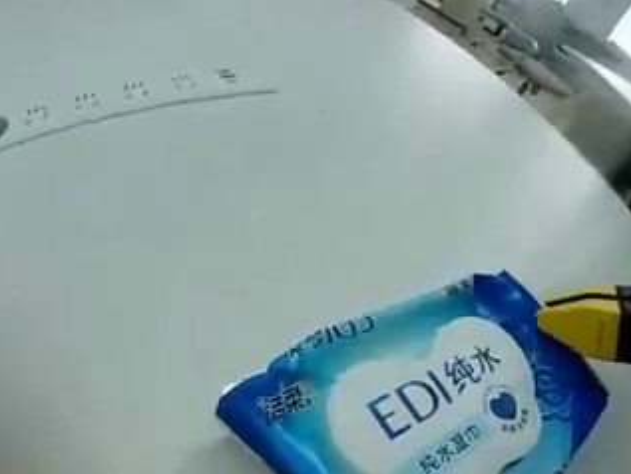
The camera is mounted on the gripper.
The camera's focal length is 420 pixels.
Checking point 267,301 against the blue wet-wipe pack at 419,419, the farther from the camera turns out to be point 267,301.
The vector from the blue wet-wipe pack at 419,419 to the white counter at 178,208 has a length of 17.7 centimetres.
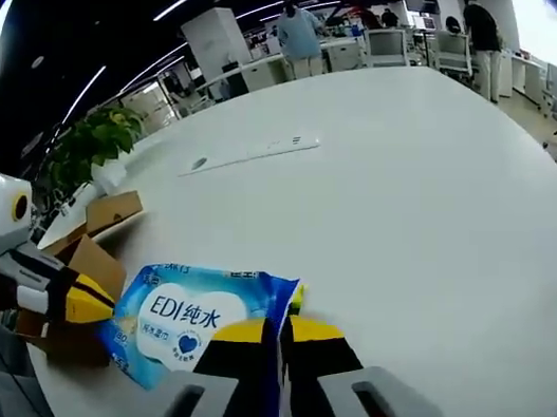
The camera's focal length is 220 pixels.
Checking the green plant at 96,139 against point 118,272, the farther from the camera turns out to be the green plant at 96,139.
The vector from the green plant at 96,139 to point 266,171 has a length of 57.7 centimetres.
